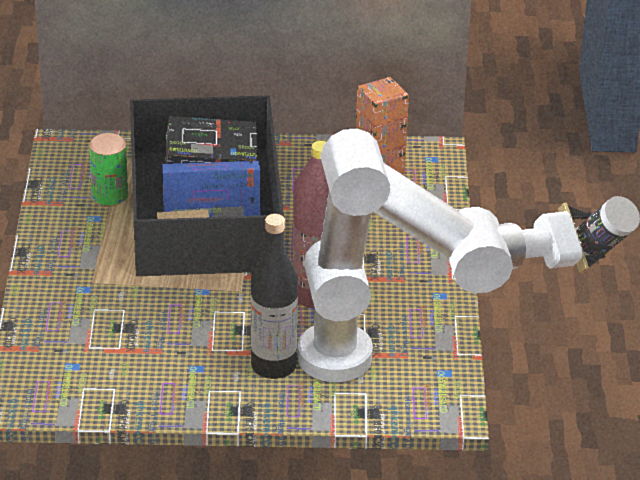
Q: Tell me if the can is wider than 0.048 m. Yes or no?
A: Yes
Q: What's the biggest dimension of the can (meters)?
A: ~0.13 m
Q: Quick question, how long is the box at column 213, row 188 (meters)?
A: ~0.17 m
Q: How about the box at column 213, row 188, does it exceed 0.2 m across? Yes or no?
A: No
